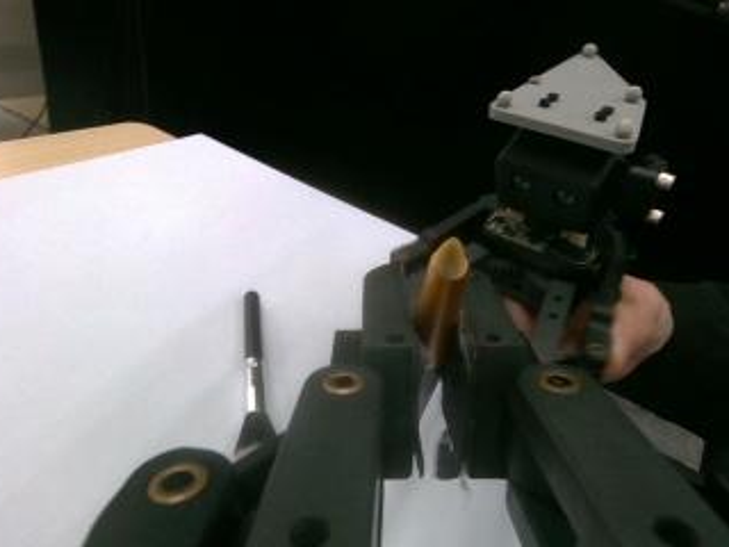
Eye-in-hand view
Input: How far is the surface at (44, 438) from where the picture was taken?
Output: 246 mm
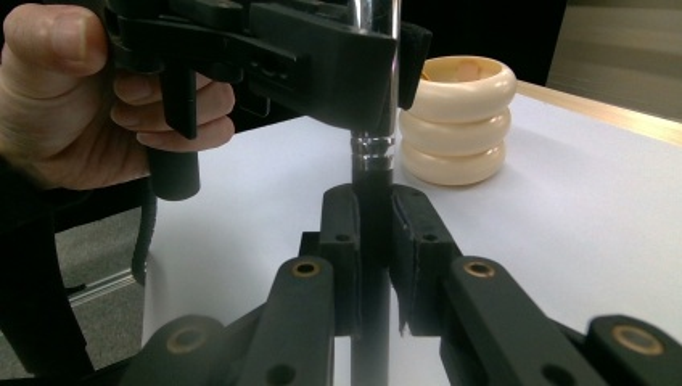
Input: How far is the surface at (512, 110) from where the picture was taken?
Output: 453 mm
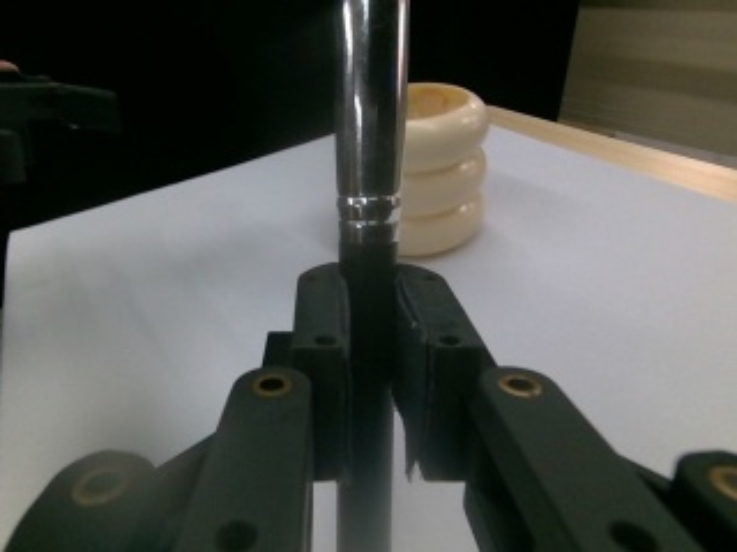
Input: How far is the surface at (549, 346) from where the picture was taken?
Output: 283 mm
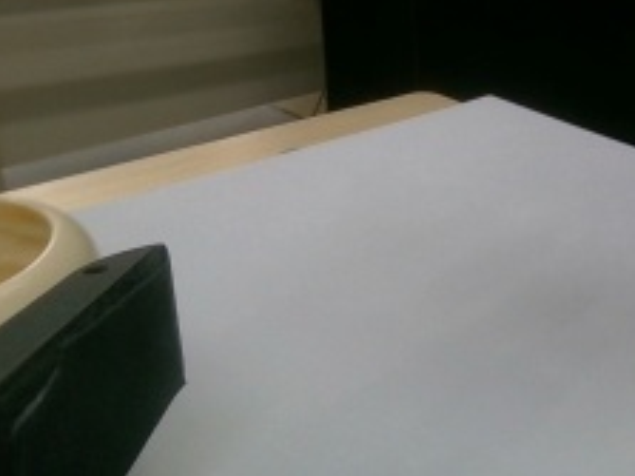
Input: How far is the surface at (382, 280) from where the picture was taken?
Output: 379 mm
